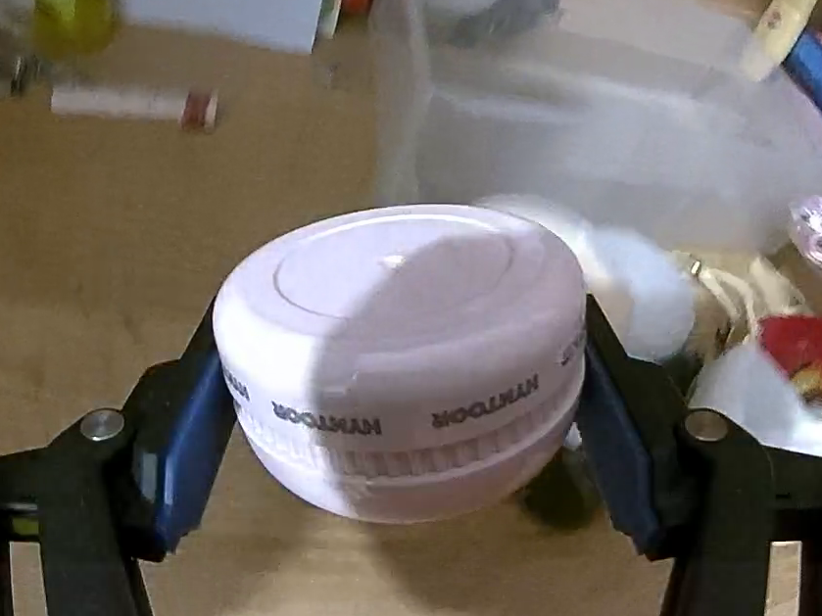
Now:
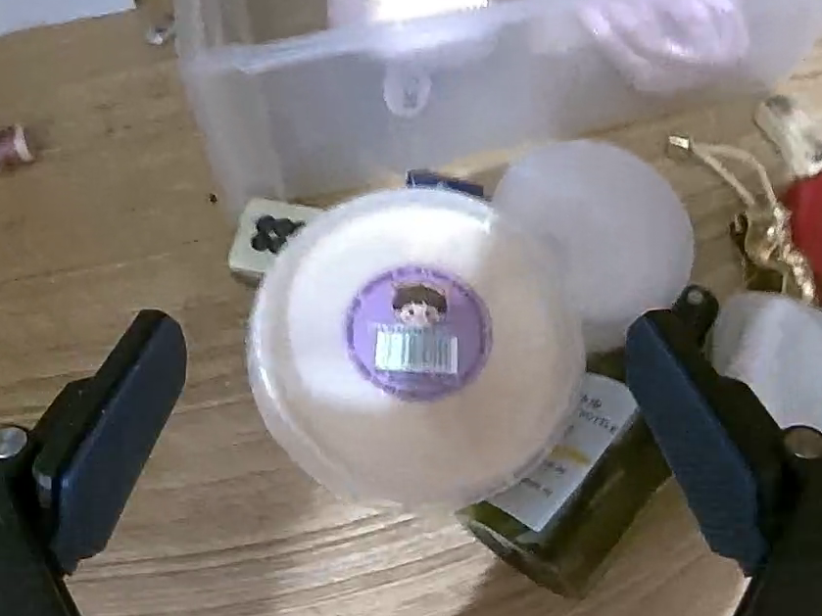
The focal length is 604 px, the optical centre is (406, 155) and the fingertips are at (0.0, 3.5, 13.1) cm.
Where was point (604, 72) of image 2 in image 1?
[656, 196]
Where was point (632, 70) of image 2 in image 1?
[677, 198]
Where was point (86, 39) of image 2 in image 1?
[260, 60]
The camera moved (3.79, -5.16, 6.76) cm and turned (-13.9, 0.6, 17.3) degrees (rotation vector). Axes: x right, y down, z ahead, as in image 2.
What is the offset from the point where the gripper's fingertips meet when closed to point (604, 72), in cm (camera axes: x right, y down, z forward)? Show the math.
Same point in image 1: (656, 196)
Lens distortion: small
Corrected for the turn = (656, 196) rotated by (13.9, -0.6, -17.3) degrees = (634, -27)
Shift in y = -27 − 72 = -99 px
Pixels from centre = -27 − 155 = -182 px
Depth = (focal length × move down − pixels from centre × move ahead) / shift = (604 × (-5.16) − (-182) × 6.76) / (-99) = (-3116.64 − (-1230.32)) / (-99) = -1886.32 / (-99) = 19.1 cm
Right of the camera ≈ 6.6 cm
Down from the camera ≈ -2.7 cm
Offset = (right, down, depth) − fingertips = (6.6, -2.7, 19.1) − (0.0, 3.5, 13.1) = (6.6, -6.2, 6.0) cm
Would the fingertips close on that exact spot? no
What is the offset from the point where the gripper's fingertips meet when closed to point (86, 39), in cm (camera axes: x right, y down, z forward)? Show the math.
Same point in image 1: (260, 60)
Lens distortion: too large to triangulate
Depth ≈ 24.0 cm
Right of the camera ≈ -14.3 cm
Down from the camera ≈ -5.2 cm
Offset = (right, down, depth) − fingertips = (-14.3, -5.2, 24.0) − (0.0, 3.5, 13.1) = (-14.3, -8.7, 10.9) cm
Would the fingertips close on that exact spot? no
